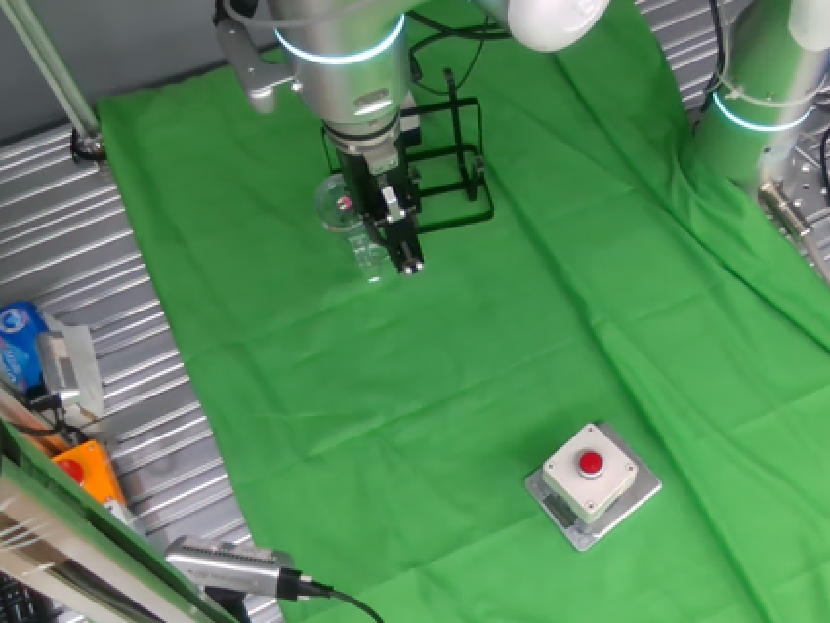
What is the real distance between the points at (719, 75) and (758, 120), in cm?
7.1
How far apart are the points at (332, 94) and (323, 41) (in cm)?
5.5
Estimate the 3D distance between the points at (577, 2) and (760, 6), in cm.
40.6
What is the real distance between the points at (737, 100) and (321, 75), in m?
0.55
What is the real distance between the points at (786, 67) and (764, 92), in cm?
4.4
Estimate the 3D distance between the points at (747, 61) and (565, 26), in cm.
43.8
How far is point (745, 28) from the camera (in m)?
0.99
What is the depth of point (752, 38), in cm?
98.4
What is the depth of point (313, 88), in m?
0.71
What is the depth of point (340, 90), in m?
0.70
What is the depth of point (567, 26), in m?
0.64
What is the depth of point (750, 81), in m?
1.02
